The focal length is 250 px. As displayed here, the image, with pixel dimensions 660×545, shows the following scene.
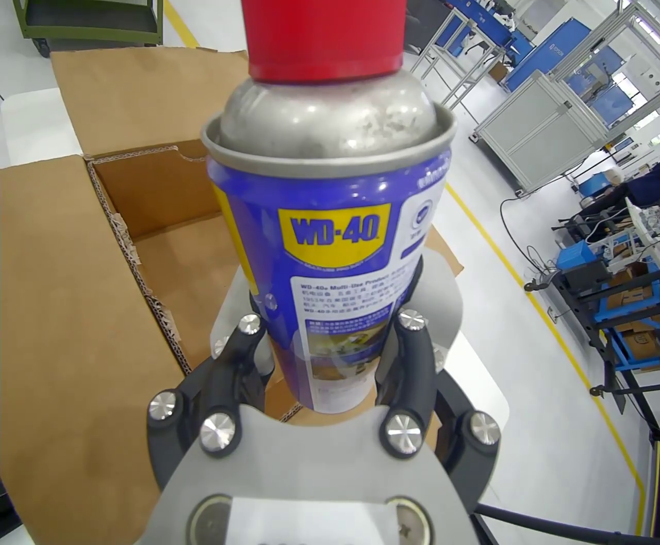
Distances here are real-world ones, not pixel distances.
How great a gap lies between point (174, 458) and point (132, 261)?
0.645ft

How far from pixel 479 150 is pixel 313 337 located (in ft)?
11.65

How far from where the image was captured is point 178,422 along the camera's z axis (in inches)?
2.66

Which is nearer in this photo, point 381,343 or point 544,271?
point 381,343

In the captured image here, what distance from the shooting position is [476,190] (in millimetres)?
2334

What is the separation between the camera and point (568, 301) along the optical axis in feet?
6.22

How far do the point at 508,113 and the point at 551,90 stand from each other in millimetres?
410

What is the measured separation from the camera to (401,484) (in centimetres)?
4.9

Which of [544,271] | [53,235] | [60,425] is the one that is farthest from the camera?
[544,271]

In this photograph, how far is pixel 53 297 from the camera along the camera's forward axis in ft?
0.54

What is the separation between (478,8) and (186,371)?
3.68 m

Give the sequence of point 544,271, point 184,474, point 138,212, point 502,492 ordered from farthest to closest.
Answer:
1. point 544,271
2. point 502,492
3. point 138,212
4. point 184,474

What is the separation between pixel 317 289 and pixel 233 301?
0.05 metres

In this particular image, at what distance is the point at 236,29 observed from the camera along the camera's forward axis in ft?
6.37

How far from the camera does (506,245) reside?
2.12 m

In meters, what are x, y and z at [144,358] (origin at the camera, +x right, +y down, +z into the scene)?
(-0.130, 0.070, 0.175)

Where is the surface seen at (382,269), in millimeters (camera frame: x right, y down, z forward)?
(16, 2, 67)

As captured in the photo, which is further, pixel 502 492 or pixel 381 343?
pixel 502 492

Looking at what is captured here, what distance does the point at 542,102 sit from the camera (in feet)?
7.41

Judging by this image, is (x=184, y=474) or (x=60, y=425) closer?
(x=184, y=474)

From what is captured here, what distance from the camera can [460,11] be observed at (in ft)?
7.45

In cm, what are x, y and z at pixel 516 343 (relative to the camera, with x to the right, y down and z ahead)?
(132.4, 55.2, 161.2)

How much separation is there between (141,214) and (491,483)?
5.767 ft
